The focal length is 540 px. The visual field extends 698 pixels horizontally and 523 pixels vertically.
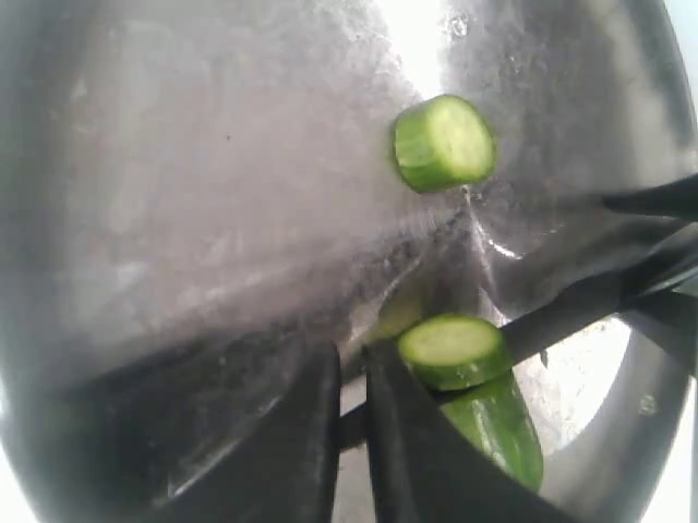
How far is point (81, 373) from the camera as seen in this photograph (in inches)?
3.96

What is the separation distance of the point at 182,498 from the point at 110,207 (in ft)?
0.210

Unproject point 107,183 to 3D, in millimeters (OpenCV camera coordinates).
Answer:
(-48, -11, 108)

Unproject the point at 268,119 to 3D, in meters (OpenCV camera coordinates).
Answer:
(-0.019, -0.028, 0.127)

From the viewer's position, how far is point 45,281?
0.323 ft

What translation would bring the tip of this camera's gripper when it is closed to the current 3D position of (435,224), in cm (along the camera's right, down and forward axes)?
(2.4, -3.5, 3.4)

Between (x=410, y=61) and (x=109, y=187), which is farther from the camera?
(x=410, y=61)

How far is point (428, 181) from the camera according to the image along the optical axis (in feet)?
0.476

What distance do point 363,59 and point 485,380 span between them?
0.285 feet

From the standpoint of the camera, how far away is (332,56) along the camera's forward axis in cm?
13.7

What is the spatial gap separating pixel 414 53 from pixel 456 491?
120mm

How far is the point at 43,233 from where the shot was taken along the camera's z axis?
9.9 cm

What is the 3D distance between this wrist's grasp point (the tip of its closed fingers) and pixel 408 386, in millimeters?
27

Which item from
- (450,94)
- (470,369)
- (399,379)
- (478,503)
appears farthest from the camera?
(450,94)

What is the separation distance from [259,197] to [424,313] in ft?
0.188

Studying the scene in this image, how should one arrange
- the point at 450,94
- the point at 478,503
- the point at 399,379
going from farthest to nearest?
the point at 450,94 → the point at 399,379 → the point at 478,503

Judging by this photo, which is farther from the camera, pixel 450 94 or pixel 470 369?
pixel 450 94

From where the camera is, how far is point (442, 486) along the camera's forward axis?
0.066 meters

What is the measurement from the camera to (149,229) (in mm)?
111

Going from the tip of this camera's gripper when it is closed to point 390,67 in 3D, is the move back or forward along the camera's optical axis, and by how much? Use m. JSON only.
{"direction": "forward", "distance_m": 0.027}

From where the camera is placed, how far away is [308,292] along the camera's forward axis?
130mm

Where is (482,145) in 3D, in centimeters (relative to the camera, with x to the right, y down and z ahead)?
(3.7, -2.5, 14.6)

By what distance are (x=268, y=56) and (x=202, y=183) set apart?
0.035 m

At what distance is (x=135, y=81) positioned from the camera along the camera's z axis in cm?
11.2

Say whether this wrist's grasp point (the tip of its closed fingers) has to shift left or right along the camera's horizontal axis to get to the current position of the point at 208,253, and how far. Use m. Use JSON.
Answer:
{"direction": "left", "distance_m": 0.032}

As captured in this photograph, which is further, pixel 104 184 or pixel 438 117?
pixel 438 117
